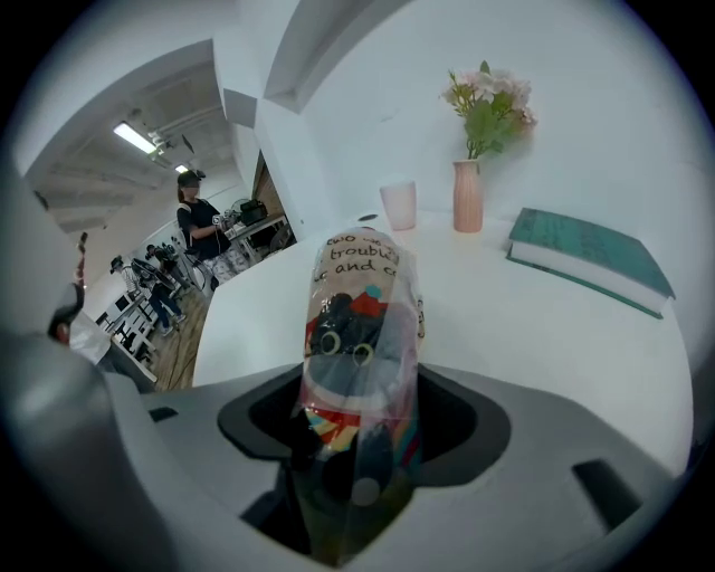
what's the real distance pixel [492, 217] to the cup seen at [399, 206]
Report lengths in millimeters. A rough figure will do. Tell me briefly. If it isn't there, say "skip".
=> The vector from pixel [492, 217] to the cup seen at [399, 206] has a length of 214 mm.
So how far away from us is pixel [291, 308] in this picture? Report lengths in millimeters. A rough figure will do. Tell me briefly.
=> In camera coordinates, pixel [291, 308] has a depth of 228 mm.
